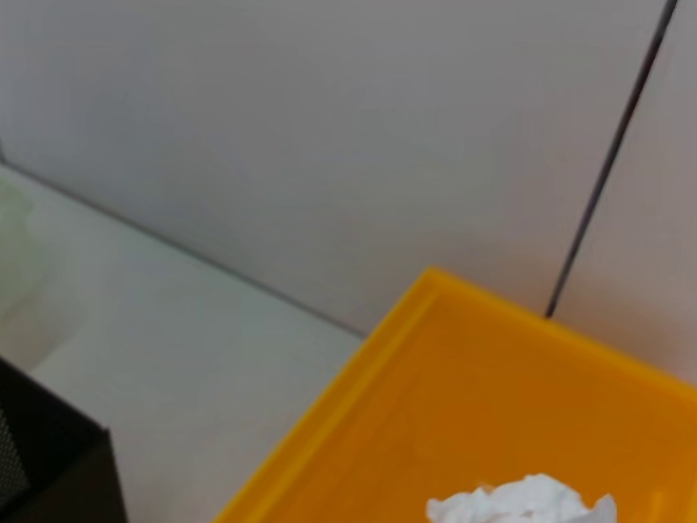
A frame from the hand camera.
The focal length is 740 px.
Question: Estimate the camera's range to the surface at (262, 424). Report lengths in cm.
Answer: 39.8 cm

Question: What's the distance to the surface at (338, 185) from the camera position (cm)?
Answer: 39.2 cm

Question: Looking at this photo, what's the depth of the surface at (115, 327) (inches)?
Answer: 17.4 in

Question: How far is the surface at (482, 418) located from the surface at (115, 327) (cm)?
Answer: 22.1 cm

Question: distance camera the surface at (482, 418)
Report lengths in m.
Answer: 0.357 m

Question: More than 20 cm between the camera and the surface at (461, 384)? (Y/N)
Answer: Y

